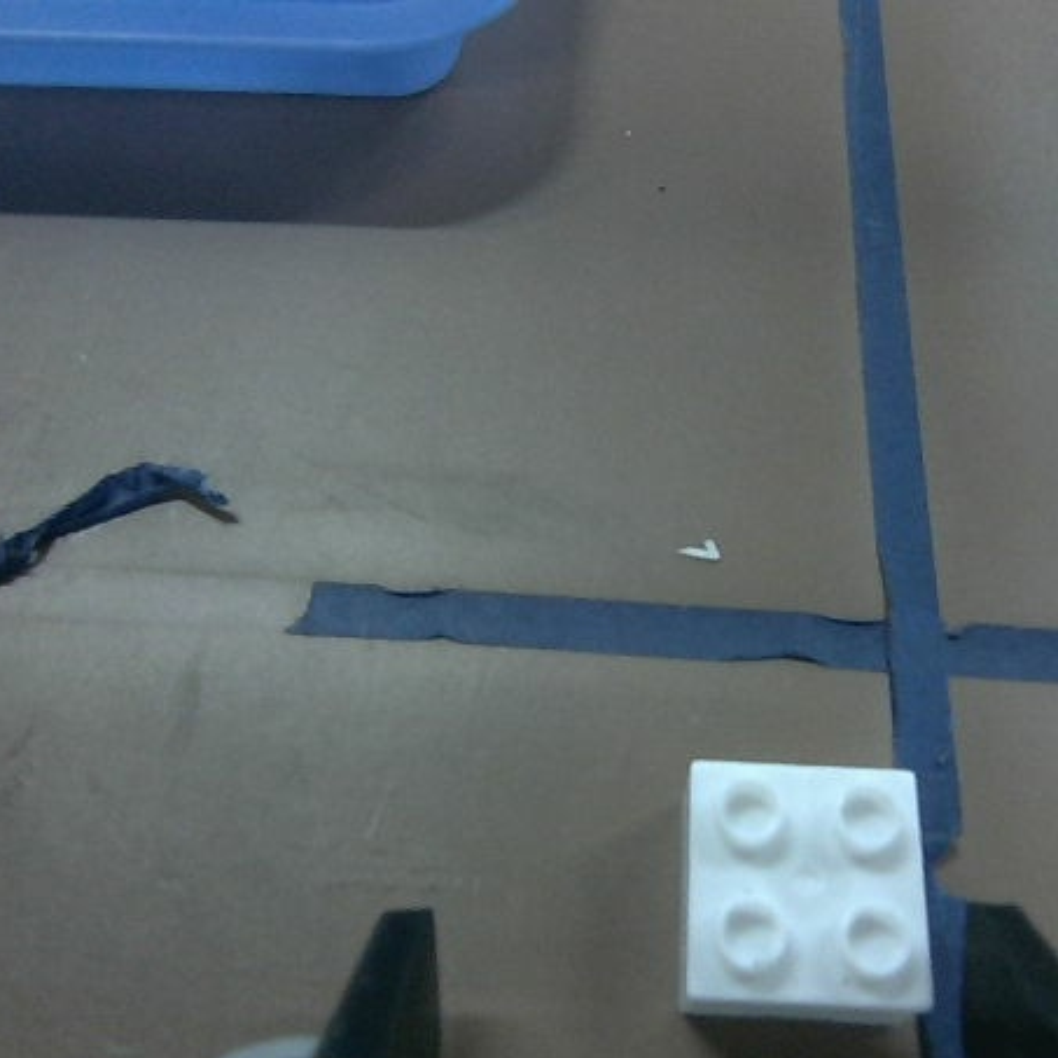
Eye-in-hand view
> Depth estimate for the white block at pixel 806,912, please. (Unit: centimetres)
Close to 14.2 cm.
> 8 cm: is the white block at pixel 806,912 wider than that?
no
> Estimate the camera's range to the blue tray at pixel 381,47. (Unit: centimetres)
Roughly 20.9 cm.
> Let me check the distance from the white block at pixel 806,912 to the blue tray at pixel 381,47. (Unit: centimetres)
It comes to 17.4 cm.
